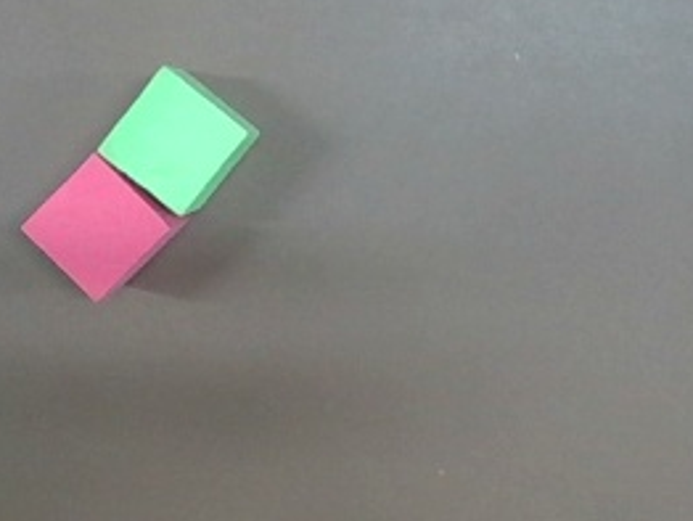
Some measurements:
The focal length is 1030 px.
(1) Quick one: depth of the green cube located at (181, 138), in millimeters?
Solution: It's 551 millimeters away.
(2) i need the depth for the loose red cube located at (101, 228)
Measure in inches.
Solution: Depth: 21.9 inches.
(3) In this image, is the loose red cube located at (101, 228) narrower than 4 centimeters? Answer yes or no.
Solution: No
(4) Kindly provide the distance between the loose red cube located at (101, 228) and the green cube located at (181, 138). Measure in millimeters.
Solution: It comes to 66 millimeters.
